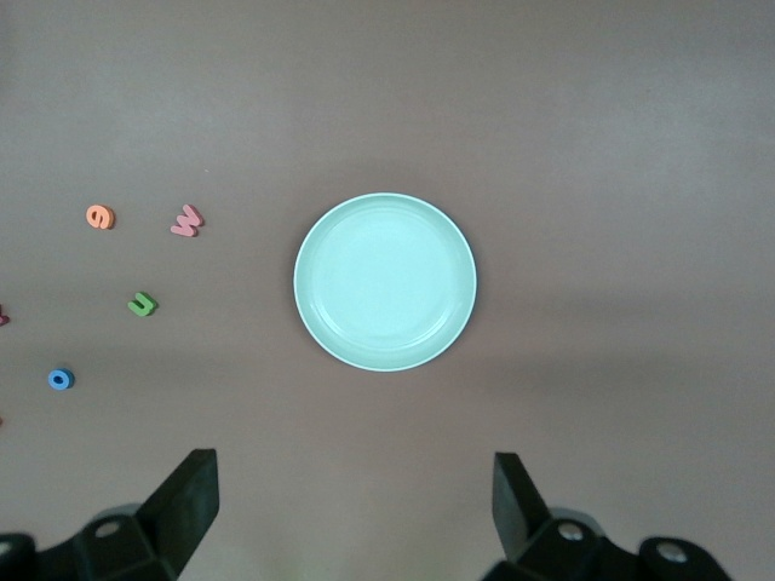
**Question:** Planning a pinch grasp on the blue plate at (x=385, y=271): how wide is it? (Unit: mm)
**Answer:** Maybe 196 mm.

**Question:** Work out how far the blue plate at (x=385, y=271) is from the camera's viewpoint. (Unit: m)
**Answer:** Roughly 0.526 m from the viewpoint.

